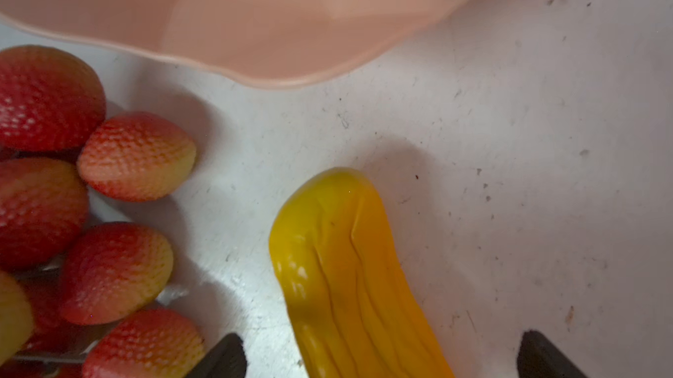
Are the parallel jaws to the left of the strawberry-shaped fruit at 139,361? Nope
robot gripper, reach the strawberry-shaped fruit at 139,361: which vertical image direction? Down
